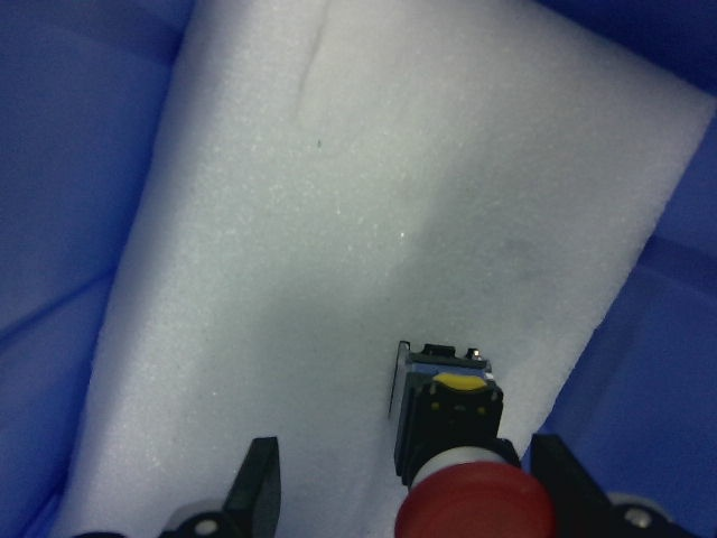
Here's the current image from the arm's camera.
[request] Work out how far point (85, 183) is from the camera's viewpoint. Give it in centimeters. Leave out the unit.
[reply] 13.7
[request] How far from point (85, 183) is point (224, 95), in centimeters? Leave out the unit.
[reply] 5.1
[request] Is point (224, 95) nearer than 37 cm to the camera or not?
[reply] yep
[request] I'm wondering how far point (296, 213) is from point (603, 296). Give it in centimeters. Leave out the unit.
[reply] 11.4
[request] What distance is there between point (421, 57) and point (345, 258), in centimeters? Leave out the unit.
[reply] 6.9
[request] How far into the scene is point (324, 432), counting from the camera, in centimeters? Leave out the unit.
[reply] 19.5
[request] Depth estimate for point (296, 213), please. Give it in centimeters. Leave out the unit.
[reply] 17.4
